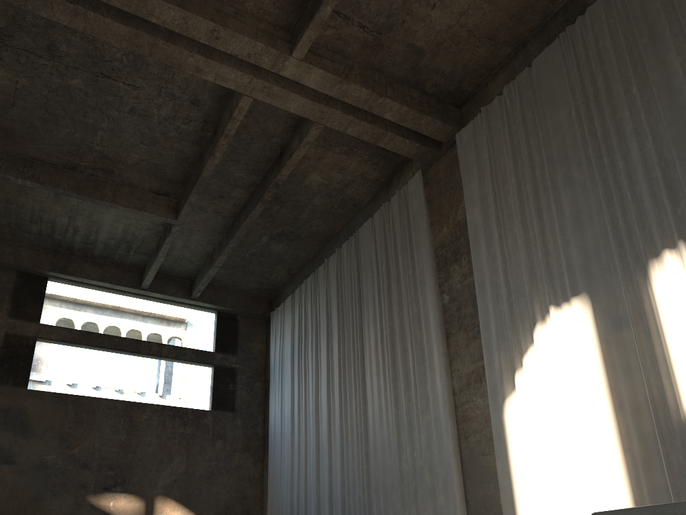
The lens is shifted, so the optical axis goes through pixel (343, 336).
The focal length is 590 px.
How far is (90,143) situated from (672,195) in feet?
34.8

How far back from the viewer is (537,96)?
935cm

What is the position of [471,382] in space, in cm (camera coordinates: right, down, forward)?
(214, 75, 980)

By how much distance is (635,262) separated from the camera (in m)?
7.28

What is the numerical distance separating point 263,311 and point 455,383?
950 cm

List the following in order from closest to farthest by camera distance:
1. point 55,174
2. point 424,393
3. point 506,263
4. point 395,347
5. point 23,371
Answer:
point 506,263 < point 424,393 < point 395,347 < point 55,174 < point 23,371

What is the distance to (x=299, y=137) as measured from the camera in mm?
11547

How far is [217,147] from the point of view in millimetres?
11441

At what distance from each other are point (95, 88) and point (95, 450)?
28.3ft

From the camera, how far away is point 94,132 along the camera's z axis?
11731 millimetres

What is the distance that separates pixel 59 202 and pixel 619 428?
41.8 ft

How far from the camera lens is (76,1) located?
8.65 meters

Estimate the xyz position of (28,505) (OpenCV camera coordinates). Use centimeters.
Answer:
(-731, 390, 1369)

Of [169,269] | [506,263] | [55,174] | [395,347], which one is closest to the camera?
[506,263]

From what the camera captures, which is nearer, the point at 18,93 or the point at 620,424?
the point at 620,424

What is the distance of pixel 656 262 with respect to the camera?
23.2 ft

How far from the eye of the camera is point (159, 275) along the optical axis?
1706cm

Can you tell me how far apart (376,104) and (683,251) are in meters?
5.96

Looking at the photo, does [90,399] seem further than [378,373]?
Yes

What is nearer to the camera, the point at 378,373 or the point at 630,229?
the point at 630,229

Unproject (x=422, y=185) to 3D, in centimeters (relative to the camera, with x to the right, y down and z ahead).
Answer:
(160, -305, 1183)

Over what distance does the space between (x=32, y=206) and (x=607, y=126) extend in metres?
12.4

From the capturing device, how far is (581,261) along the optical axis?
8.01 meters
